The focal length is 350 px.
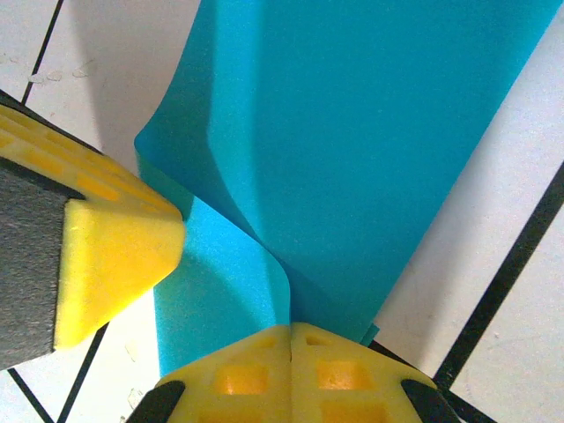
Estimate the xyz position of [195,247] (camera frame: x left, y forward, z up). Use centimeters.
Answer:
(2.7, 10.9, -1.0)

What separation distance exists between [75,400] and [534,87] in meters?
0.175

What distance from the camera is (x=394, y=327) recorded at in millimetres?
85

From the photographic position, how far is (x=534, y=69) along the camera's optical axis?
7.6 centimetres

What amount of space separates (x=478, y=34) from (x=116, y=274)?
10.1 centimetres

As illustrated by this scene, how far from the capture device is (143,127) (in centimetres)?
12.6

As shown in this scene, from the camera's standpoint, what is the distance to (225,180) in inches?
4.26

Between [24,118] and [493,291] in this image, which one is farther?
[24,118]

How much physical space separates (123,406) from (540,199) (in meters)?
0.139

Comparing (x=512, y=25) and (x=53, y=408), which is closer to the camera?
(x=512, y=25)

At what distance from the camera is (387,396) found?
2.29 inches

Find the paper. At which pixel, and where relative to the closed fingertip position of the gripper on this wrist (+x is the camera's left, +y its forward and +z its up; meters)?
(352,133), offset (-0.017, -0.002, 0.056)

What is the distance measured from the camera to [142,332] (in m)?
0.119

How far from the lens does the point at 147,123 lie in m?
0.125

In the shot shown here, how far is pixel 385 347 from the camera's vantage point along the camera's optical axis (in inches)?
3.36

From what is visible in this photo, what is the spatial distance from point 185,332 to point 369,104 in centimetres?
8.7

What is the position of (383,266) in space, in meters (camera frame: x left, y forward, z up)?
(-0.025, 0.086, -0.013)

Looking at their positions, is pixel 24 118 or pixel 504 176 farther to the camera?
pixel 24 118
